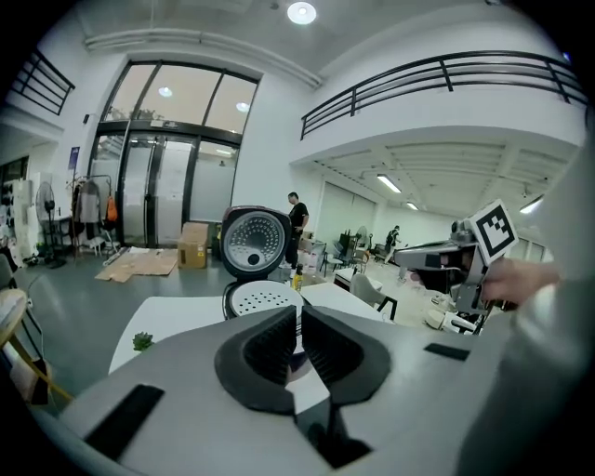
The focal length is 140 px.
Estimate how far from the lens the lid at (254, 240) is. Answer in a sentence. From the lens, the lid at (254, 240) is about 50 cm away.
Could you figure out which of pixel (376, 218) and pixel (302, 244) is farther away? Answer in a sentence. Depth comparison of pixel (376, 218) and pixel (302, 244): the farther is pixel (376, 218).
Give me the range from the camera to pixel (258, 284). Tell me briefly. The depth of pixel (258, 284) is 51 cm.
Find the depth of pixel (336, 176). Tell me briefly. From the lens, pixel (336, 176) is about 400 cm away.
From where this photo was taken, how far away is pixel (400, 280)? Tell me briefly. From the lens, pixel (400, 280) is about 363 cm away.
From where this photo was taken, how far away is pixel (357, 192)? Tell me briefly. The camera's distance to pixel (357, 192) comes out to 464 cm.
